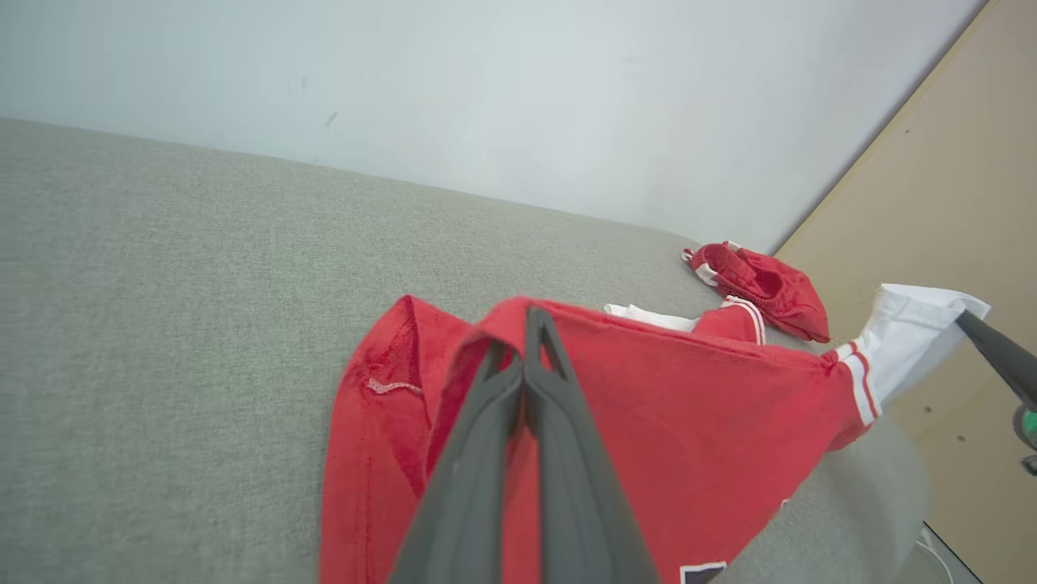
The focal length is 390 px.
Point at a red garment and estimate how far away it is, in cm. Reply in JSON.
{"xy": [743, 272], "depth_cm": 45.8}
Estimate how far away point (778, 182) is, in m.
0.884
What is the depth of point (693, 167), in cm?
74.3
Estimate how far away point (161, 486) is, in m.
0.131
